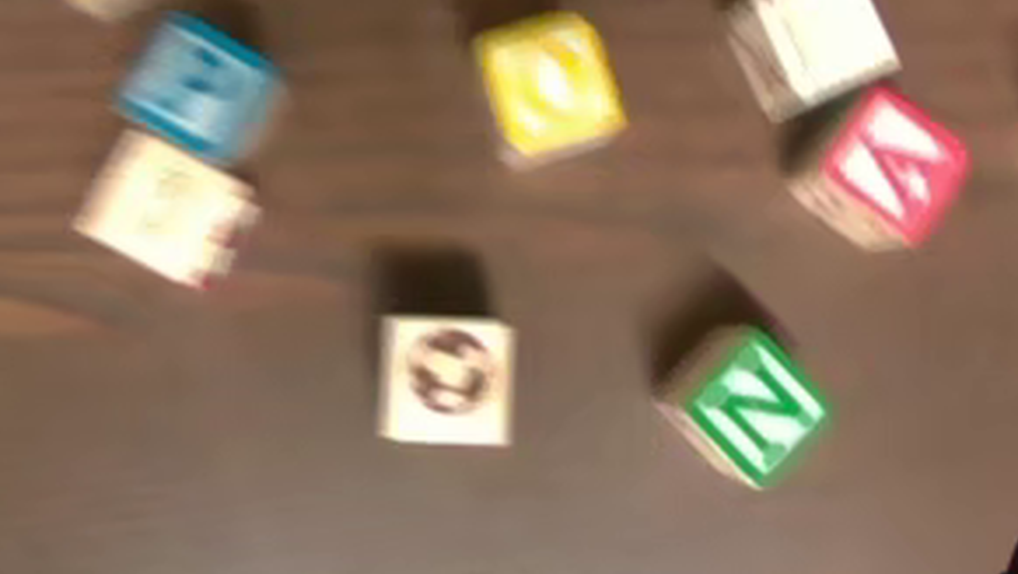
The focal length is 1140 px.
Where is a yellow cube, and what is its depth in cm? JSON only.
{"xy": [547, 71], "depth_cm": 29.5}
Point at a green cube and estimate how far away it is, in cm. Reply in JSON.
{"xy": [743, 404], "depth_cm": 28.6}
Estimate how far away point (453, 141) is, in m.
0.323
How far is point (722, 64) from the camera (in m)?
0.328
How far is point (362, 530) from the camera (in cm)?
30.9
